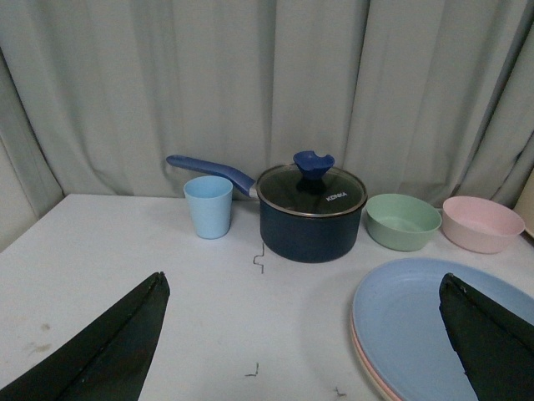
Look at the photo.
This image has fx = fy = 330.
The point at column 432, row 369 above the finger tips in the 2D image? no
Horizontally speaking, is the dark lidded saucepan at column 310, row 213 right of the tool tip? yes
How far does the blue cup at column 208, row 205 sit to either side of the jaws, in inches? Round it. left 4 in
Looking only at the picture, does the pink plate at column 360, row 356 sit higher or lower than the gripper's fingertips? lower
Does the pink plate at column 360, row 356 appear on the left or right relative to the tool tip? right
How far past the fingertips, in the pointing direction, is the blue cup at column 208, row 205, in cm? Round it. about 36 cm
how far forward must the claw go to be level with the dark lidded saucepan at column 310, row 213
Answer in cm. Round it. about 31 cm
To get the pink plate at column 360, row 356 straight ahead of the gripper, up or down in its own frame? down
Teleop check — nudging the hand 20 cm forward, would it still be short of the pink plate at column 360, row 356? no
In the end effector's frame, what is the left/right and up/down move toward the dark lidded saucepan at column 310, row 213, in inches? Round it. right 2 in, down 7 in
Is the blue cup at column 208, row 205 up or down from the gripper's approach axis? down
